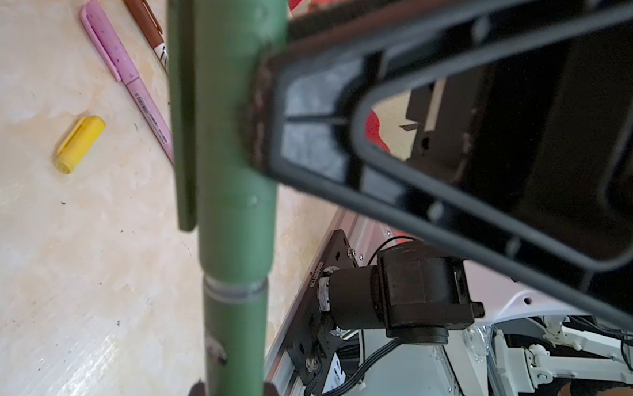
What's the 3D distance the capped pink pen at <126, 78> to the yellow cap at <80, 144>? 6.9 cm.
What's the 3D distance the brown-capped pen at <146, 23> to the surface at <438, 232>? 29.9 cm.
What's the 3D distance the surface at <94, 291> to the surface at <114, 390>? 5.6 cm.
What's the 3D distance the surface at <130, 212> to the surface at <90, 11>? 13.4 cm.
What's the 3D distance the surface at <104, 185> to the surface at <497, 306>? 33.8 cm.
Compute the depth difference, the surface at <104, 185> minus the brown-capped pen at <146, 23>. -5.3 cm.
